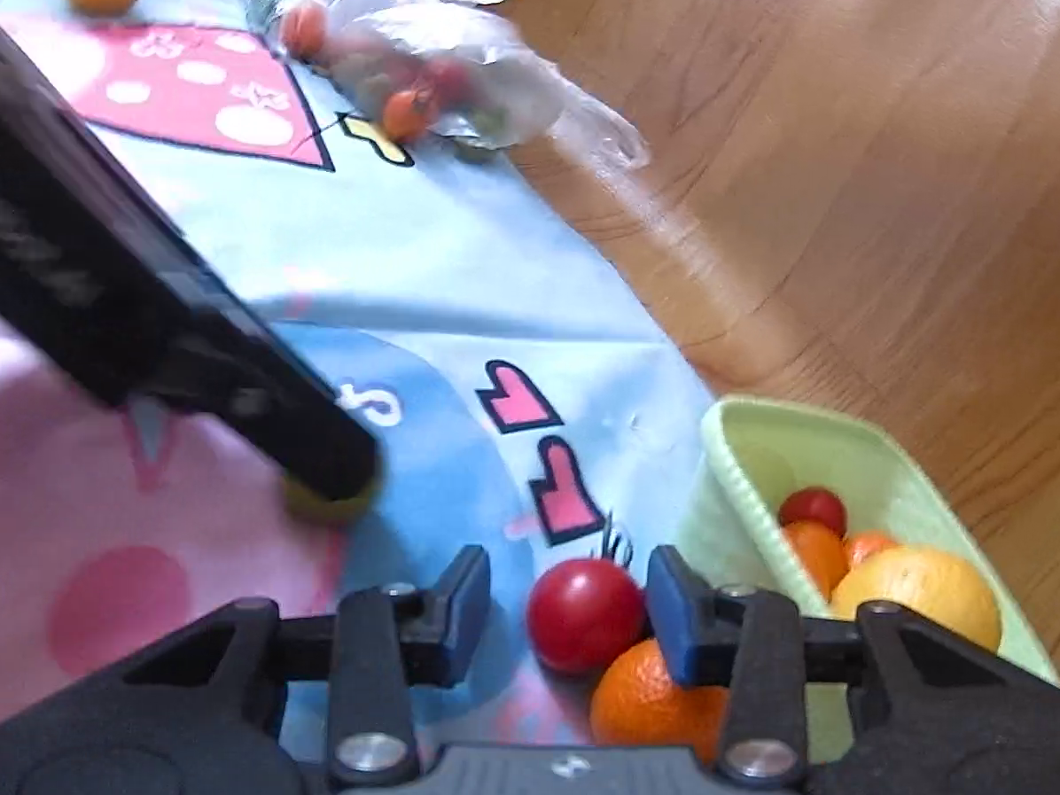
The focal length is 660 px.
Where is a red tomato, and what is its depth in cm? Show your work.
Position in the image: (584, 614)
Endpoints: (585, 558), (585, 673)
Span in the image = 673 - 558 = 115 px
Actual span: about 2.9 cm
Distance from the camera = focal length * actual span / span in the image = 660 * 2.9 / 115 = 16.6 cm
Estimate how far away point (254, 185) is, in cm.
23.9
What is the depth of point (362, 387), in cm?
19.5
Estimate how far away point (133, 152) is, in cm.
21.2
